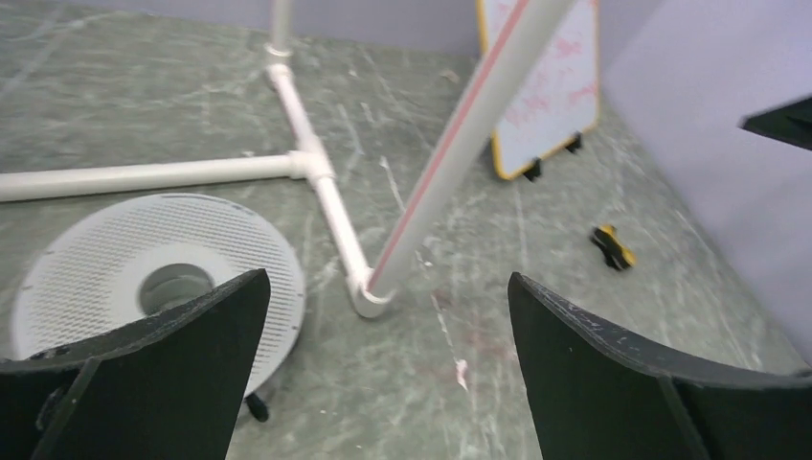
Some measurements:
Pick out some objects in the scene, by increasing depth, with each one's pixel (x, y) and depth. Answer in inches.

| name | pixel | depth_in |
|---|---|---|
| white PVC pipe frame | [530, 26] | 8.2 |
| white round perforated disc | [124, 263] | 12.9 |
| black and yellow clamp | [617, 256] | 23.7 |
| whiteboard with yellow frame | [559, 99] | 26.9 |

